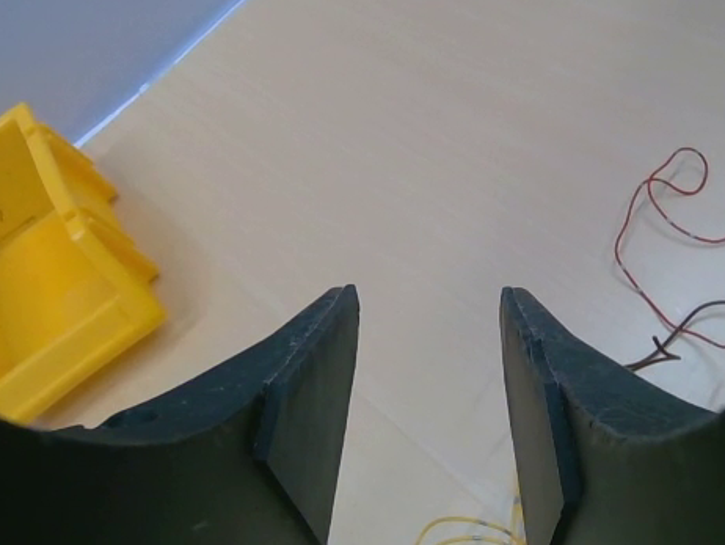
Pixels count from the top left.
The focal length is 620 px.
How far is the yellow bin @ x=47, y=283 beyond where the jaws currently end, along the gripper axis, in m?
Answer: 0.156
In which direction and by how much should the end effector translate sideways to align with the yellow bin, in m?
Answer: 0.274 to the left
